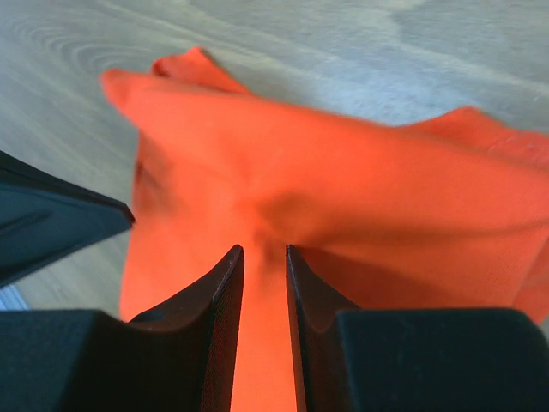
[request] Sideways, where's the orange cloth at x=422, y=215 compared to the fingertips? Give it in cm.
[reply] Right 6.0 centimetres.
